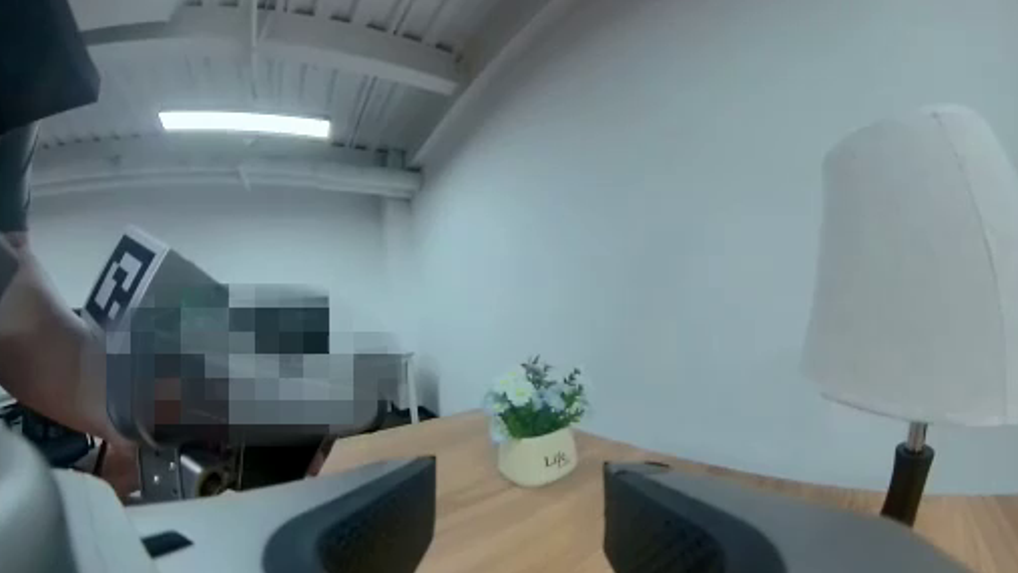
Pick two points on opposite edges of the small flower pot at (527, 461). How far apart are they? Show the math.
Real size ≈ 12.0 cm
Edge pixels: (498, 469), (575, 452)
Apparent size = sqrt((575 - 498)^2 + (469 - 452)^2) = 79 px
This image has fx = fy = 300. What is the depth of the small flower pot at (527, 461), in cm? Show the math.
Depth = focal length * real size / apparent size = 300 * 12.0 / 79 = 45.6 cm
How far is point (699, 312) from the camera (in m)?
0.872
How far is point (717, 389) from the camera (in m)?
0.833
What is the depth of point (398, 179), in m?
2.625
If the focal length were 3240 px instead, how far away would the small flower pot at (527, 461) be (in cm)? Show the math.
Depth = focal length * real size / apparent size = 3240 * 12.0 / 79 = 492.2 cm
